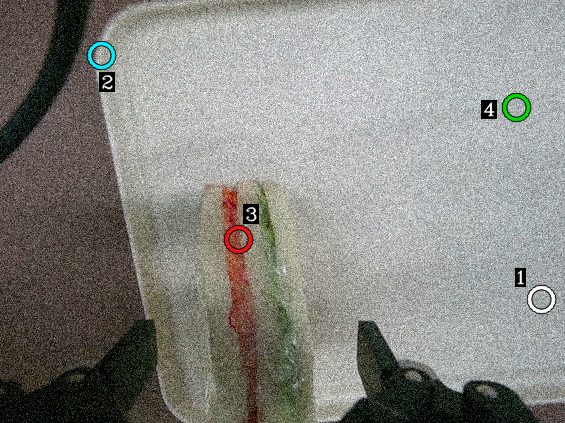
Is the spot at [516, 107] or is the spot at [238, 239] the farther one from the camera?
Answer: The spot at [516, 107]
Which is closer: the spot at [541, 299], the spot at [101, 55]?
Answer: The spot at [101, 55]
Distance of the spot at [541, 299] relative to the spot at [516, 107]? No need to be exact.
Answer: 13 centimetres
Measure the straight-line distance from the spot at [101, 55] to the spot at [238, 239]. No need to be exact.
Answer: 13 centimetres
